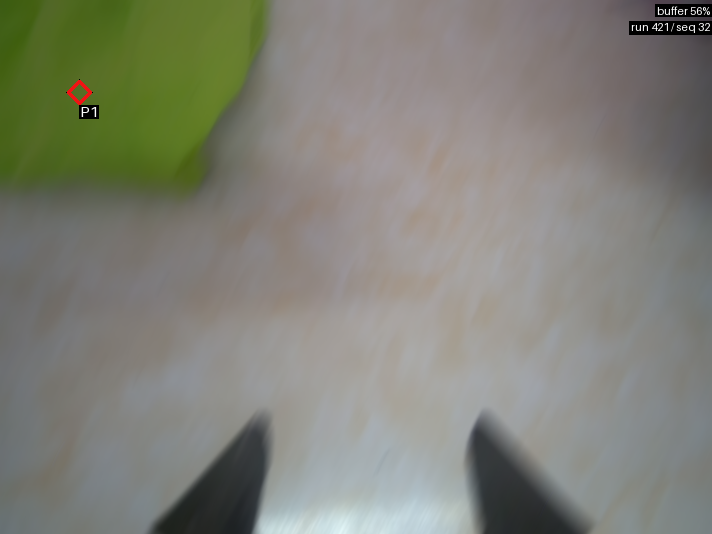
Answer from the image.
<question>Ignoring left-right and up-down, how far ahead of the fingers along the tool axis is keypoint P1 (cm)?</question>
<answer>Approx. 13.3 centimetres.</answer>
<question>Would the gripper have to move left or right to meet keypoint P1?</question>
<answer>Left.</answer>
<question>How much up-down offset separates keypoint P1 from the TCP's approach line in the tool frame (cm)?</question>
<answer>9.4 centimetres up.</answer>
